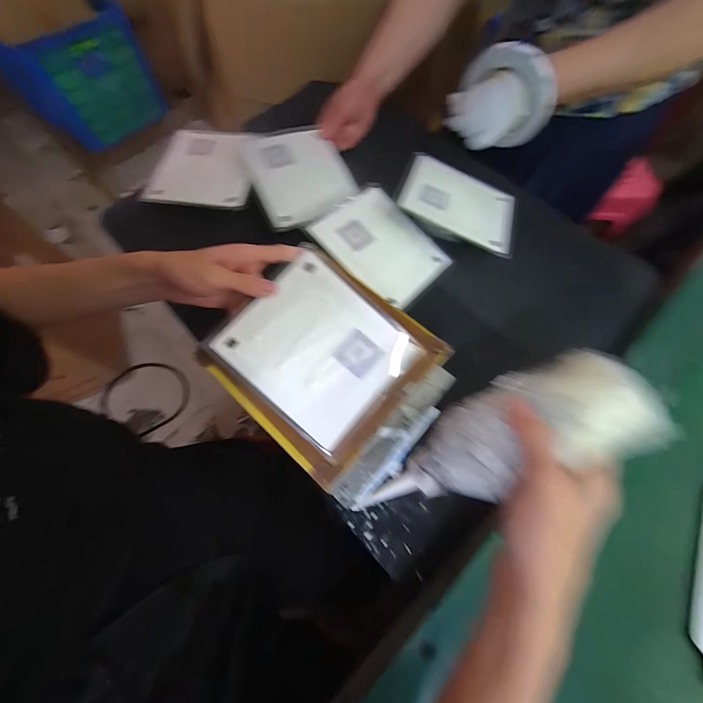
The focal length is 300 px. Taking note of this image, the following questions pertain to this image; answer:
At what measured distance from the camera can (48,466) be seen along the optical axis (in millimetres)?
356

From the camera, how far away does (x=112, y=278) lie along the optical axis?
293 millimetres

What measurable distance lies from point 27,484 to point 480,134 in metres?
0.755

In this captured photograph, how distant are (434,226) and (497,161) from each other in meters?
0.258

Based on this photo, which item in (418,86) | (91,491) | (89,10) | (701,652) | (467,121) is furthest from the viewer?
(89,10)

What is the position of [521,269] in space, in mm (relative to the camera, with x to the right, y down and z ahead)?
(260, -125, 462)

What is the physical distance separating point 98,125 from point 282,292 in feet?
5.743

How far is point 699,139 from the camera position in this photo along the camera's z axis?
817 mm

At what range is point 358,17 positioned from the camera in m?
0.530

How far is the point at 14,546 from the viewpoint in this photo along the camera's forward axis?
12.32 inches

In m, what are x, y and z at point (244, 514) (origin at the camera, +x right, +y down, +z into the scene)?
(-0.147, 0.223, 0.415)

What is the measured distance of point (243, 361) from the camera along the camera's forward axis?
30.3 centimetres

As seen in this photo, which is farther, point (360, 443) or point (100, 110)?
point (100, 110)

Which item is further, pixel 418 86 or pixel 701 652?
pixel 418 86

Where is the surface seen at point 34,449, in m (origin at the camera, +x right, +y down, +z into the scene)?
(-0.372, 0.115, 0.354)

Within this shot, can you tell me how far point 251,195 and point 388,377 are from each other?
0.350 metres

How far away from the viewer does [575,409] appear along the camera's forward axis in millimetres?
207

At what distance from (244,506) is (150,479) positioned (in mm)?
128

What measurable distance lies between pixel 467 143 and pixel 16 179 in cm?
203.5

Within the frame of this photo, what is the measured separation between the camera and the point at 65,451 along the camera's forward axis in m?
0.370

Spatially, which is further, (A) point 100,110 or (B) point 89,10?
(A) point 100,110

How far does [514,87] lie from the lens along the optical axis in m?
0.399

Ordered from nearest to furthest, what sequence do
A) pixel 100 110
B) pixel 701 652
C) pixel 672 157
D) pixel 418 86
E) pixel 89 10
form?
1. pixel 701 652
2. pixel 418 86
3. pixel 672 157
4. pixel 89 10
5. pixel 100 110
